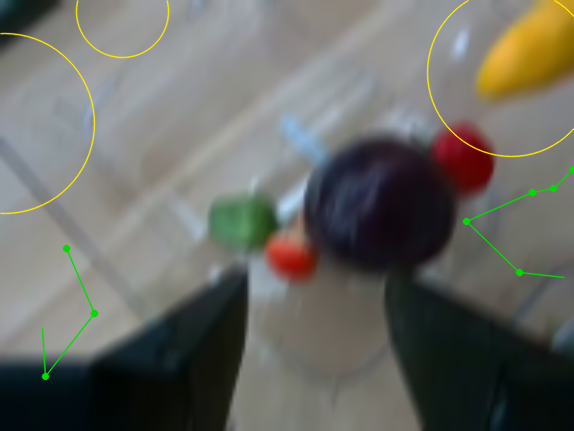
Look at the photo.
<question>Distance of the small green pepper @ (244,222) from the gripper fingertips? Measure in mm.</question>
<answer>92 millimetres</answer>
